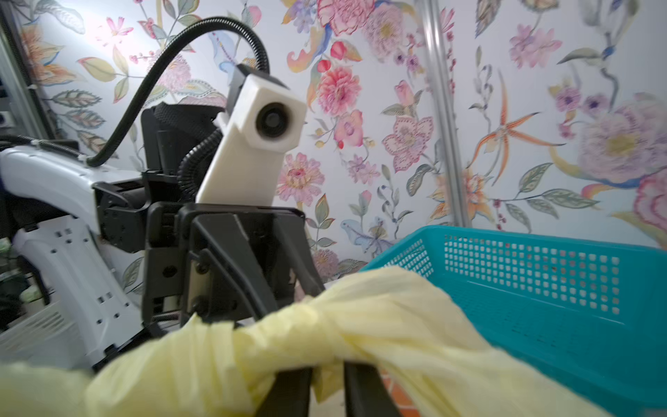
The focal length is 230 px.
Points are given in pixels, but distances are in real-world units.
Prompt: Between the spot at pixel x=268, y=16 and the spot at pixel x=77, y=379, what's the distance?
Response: Approx. 74.2 cm

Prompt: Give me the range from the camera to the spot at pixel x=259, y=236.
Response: Approx. 14.7 cm

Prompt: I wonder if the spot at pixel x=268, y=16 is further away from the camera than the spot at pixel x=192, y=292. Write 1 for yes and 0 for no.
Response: 1

